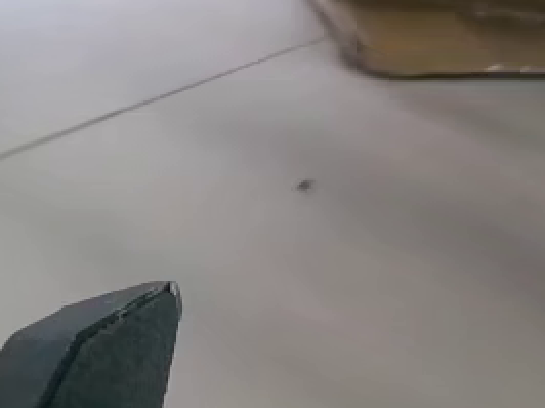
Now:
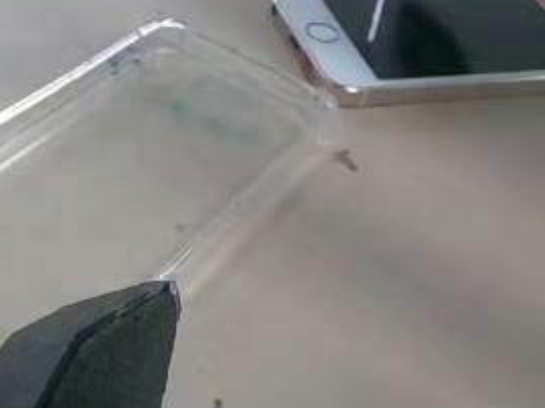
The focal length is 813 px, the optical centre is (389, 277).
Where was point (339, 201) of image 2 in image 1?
out of view
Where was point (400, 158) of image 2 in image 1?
out of view
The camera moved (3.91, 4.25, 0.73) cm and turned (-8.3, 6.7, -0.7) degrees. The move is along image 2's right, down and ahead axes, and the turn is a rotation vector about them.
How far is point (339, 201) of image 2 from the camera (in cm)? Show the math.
Same point in image 1: out of view, so can't triangulate
Estimated depth ≈ 19.4 cm
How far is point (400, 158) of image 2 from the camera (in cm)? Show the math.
Same point in image 1: out of view, so can't triangulate
Estimated depth ≈ 21.2 cm
